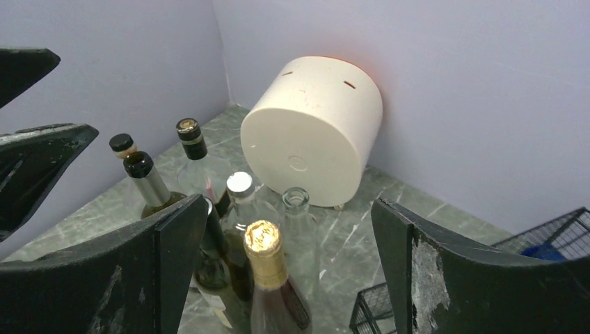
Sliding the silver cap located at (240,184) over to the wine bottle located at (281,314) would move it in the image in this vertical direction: down.
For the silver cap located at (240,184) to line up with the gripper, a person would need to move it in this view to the right.
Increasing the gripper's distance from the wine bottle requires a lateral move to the right.
